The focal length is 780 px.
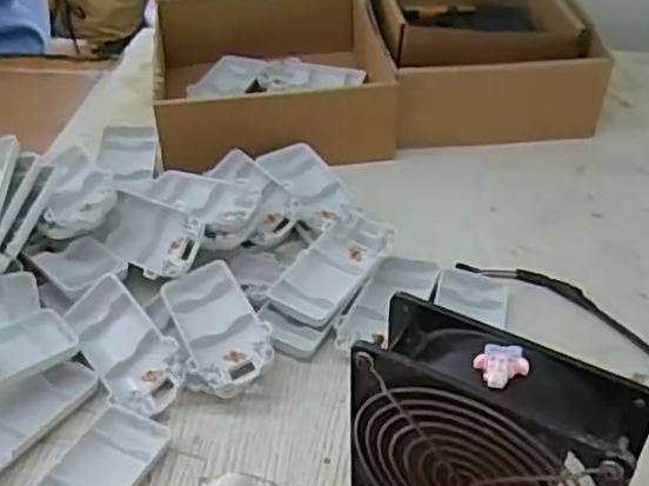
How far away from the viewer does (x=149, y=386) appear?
1.510 feet

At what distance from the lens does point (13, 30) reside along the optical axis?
108.5 cm

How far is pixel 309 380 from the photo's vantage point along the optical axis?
1.525 ft

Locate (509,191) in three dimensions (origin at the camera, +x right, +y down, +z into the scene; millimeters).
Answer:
(141, -39, 598)

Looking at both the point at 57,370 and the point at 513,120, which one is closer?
the point at 57,370

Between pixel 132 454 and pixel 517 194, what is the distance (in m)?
0.342

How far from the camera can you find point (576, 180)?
0.603 meters

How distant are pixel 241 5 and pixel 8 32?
1.636 ft

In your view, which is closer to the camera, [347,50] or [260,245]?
[260,245]

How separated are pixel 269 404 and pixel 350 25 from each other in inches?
16.93

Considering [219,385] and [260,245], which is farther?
[260,245]

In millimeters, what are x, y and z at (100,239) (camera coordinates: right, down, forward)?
(-154, -2, 532)

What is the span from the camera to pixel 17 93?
798 mm

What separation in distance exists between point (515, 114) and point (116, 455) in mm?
404

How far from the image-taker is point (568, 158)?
2.042 feet

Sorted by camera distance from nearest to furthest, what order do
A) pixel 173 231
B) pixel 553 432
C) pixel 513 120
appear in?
pixel 553 432 → pixel 173 231 → pixel 513 120

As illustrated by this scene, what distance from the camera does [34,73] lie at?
0.813 meters

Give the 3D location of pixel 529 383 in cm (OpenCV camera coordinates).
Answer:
(8.2, 5.6, 30.6)

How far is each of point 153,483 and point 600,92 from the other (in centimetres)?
44.7

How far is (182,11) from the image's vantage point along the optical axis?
73.5 centimetres

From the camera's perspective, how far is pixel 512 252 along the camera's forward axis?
0.540 m

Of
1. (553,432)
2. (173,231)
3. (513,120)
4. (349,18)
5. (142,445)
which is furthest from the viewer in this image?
(349,18)

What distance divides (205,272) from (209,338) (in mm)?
54
